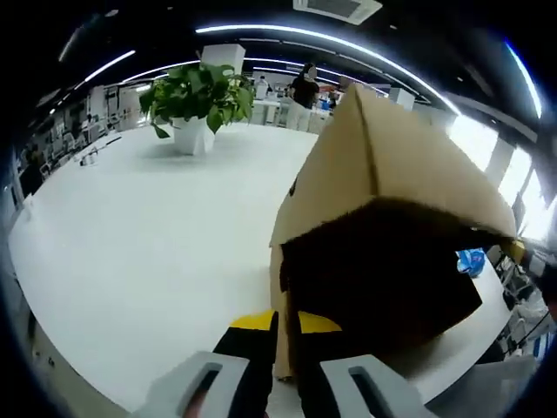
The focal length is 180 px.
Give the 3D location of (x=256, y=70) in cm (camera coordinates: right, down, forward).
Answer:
(-90.7, -466.7, 399.7)

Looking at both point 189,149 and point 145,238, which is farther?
point 189,149

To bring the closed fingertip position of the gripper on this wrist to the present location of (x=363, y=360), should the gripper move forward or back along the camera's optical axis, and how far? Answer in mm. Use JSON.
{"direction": "back", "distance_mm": 72}

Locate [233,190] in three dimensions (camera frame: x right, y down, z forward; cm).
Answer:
(-11.0, -7.5, 36.6)

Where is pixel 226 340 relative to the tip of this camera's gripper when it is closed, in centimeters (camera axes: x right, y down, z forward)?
(-2.6, 0.4, -5.3)

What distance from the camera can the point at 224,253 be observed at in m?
0.248

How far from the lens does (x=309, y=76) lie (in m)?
1.883

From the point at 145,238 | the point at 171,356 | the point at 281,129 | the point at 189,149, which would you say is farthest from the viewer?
the point at 281,129

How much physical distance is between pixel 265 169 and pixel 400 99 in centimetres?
553.3

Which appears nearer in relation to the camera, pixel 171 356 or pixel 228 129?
pixel 171 356

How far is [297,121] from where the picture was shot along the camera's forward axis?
234.1 cm

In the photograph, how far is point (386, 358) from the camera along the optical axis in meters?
0.154

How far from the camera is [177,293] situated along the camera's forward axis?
0.188m

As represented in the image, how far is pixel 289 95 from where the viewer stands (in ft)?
7.119

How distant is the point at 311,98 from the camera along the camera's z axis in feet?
6.871

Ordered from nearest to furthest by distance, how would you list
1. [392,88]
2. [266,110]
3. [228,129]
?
[228,129]
[266,110]
[392,88]

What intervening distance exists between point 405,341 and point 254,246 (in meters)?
0.259

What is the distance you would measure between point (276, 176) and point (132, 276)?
14.79 inches

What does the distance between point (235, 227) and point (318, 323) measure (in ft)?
0.753

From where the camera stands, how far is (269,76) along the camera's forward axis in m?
4.144

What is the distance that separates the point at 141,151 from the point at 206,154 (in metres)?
0.296

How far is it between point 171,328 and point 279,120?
311.1 cm

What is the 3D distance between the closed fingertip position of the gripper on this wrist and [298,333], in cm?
4.2

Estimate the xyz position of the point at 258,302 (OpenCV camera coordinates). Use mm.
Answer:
(-33, 91, 205)

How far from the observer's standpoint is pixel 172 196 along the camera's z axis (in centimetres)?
31.9

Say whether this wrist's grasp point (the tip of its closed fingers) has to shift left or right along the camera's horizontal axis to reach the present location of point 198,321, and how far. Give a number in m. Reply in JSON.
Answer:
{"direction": "left", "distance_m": 0.096}
